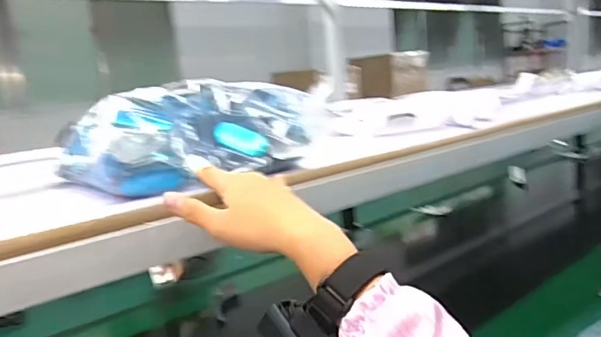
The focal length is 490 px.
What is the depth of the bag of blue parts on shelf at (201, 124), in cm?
55.4
